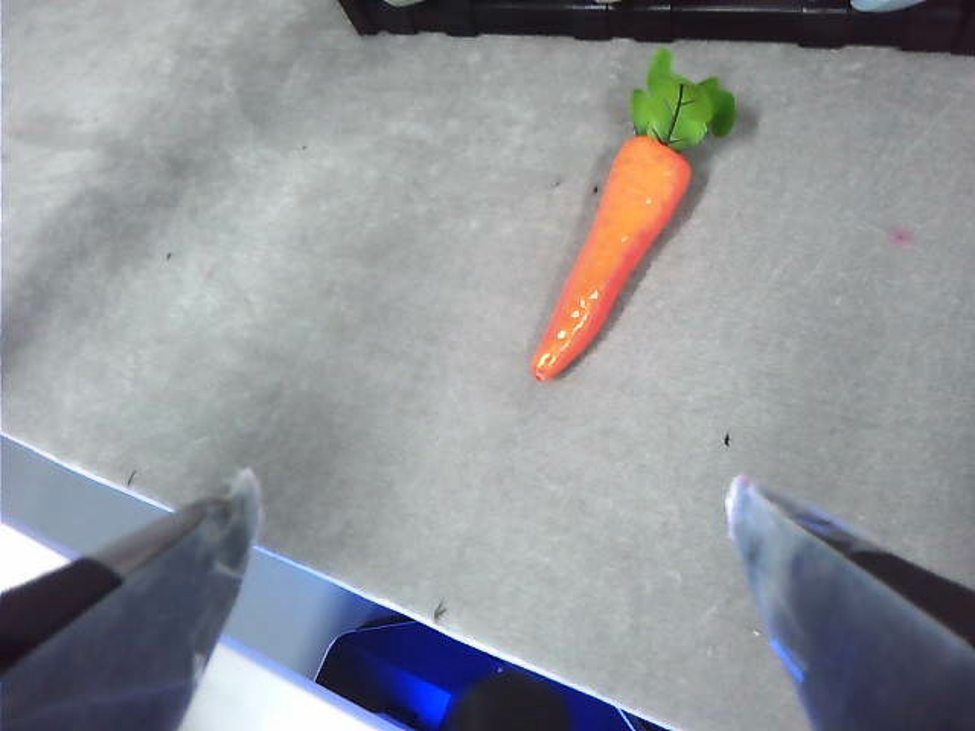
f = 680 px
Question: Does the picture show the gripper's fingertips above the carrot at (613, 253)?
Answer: No.

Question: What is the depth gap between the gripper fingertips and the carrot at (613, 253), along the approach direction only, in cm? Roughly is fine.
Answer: 23 cm forward.

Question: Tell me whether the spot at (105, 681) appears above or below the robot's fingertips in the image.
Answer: The spot at (105, 681) appears below the robot's fingertips in the image.

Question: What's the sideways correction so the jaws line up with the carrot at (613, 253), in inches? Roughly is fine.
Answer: Close to 2 in to the right.

